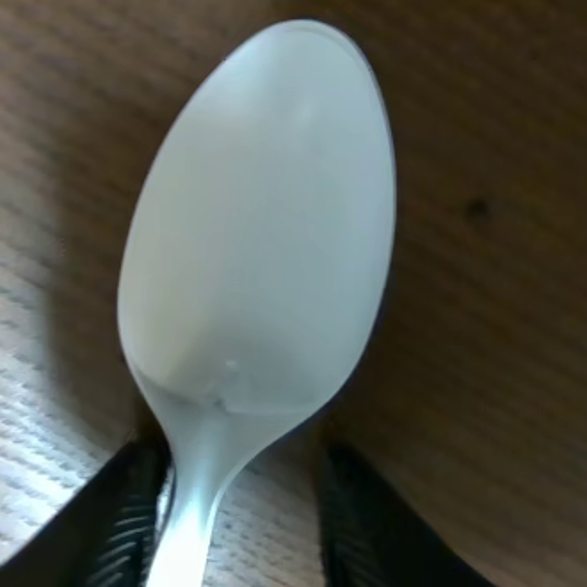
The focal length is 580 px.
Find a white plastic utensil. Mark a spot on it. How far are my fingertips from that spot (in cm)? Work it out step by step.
Where the fingertips would meet: at (224, 472), depth ≈ 9.5 cm
White plastic utensil: at (264, 225), depth ≈ 8.1 cm
Forward = object depth - fingertip depth = 8.1 - 9.5 = -1.4 cm
Right of the fingertips ≈ 0.6 cm
Down from the fingertips ≈ -4.0 cm
Straight-line distance = √(forward² + right² + down²) = √((-1.4)² + 0.6² + (-4.0)²) = 4.3 cm
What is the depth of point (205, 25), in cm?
7.8
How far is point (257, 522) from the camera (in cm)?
9.9
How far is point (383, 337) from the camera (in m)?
0.089
